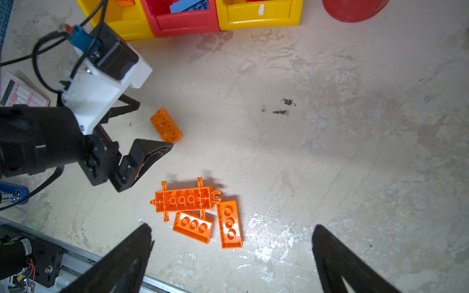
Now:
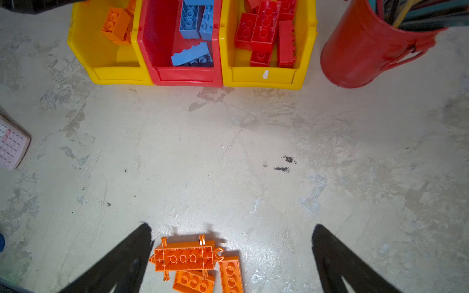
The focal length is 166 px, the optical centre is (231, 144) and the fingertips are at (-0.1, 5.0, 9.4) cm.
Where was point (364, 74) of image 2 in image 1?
[369, 5]
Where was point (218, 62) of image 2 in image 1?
[213, 1]
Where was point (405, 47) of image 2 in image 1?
out of view
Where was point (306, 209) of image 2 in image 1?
[306, 151]
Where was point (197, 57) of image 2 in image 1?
[194, 3]
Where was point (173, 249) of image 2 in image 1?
[172, 191]
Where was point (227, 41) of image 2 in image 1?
out of view
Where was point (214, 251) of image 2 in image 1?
[211, 192]
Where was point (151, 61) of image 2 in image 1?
[150, 9]
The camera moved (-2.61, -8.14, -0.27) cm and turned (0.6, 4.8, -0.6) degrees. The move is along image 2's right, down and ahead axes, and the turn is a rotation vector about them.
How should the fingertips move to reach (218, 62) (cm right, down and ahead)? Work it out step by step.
In image 1: (213, 1)
Lens distortion: small
Corrected for the turn = (213, 1) rotated by (-0.6, -4.8, 0.6) degrees = (200, 2)
Disparity in y = 2 - 62 = -60 px
Pixels from centre = 2 - 144 = -142 px
Depth = (focal length * move down - pixels from centre * move ahead) / disparity = (166 * (-8.14) - (-142) * (-0.27)) / (-60) = (-1351.24 - 38.34) / (-60) = -1389.58 / (-60) = 23.2 cm
Right of the camera ≈ -1.8 cm
Down from the camera ≈ -10.8 cm
From the fingertips = (right, down, depth) - fingertips = (-1.8, -10.8, 23.2) - (-0.1, 5.0, 9.4) = (-1.7, -15.8, 13.8) cm
Between the fingers? no
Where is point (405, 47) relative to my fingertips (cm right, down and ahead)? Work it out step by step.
In image 1: out of view, so can't triangulate
Estimated depth ≈ 16.9 cm
Right of the camera ≈ 17.8 cm
Down from the camera ≈ -9.3 cm
From the fingertips = (right, down, depth) - fingertips = (17.8, -9.3, 16.9) - (-0.1, 5.0, 9.4) = (17.9, -14.3, 7.5) cm
Between the fingers? no
